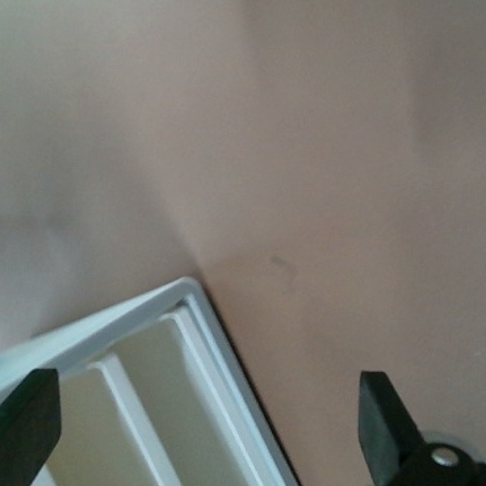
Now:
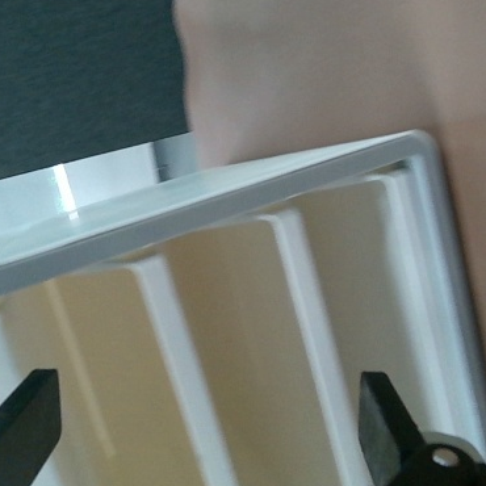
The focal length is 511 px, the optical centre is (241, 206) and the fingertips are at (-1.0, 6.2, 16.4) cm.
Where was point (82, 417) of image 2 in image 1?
out of view
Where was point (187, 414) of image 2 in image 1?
out of view
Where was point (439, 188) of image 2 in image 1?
[210, 315]
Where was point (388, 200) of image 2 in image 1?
[179, 331]
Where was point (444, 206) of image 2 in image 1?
[217, 326]
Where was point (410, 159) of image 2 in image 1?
[186, 297]
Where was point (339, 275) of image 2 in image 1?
[158, 399]
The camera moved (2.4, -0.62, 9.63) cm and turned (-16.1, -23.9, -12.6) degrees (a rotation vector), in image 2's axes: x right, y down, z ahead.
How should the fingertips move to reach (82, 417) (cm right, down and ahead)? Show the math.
In image 1: out of view, so can't triangulate
Depth by eye ≈ 23.3 cm
Right of the camera ≈ -7.4 cm
Down from the camera ≈ 9.7 cm
From the fingertips = (right, down, depth) − fingertips = (-7.4, 9.7, 23.3) − (-1.0, 6.2, 16.4) = (-6.4, 3.5, 6.9) cm
Between the fingers? no
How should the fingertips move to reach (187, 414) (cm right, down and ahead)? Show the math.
In image 1: out of view, so can't triangulate
Depth by eye ≈ 22.2 cm
Right of the camera = (x − centre x) × depth ÷ focal length = (187 − 241) × 22.2 ÷ 511 = -2.3 cm
Down from the camera = (y − centre y) × depth ÷ focal length = (414 − 206) × 22.2 ÷ 511 = 9.0 cm
From the fingertips = (right, down, depth) − fingertips = (-2.3, 9.0, 22.2) − (-1.0, 6.2, 16.4) = (-1.3, 2.8, 5.8) cm
Between the fingers? no
